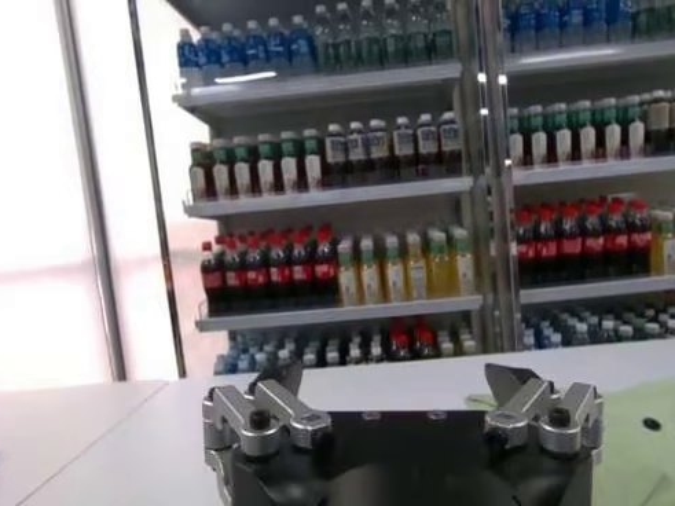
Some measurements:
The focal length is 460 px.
Depth-wise, the point at x=549, y=66 or the point at x=531, y=90: which comes first?
[A] the point at x=531, y=90
[B] the point at x=549, y=66
Answer:
B
Depth-wise, the point at x=180, y=58 or the point at x=107, y=50: which comes first?
[A] the point at x=107, y=50
[B] the point at x=180, y=58
Answer:
B
Depth-wise, the point at x=285, y=145 or the point at x=74, y=264: which comes first?
[A] the point at x=74, y=264
[B] the point at x=285, y=145
Answer:
B
Checking: how far is the point at x=549, y=66 from the point at x=668, y=175?
[A] 0.45 m
[B] 0.68 m
Answer:
B
What is the distance between the camera and the point at x=668, y=175?
[A] 0.43 m
[B] 0.83 m
[C] 0.23 m
[D] 1.57 m
Answer:
D
Can you measure the point at x=180, y=58 to the point at x=531, y=90?
[A] 2.03 m
[B] 1.15 m
[C] 3.57 m
Answer:
B
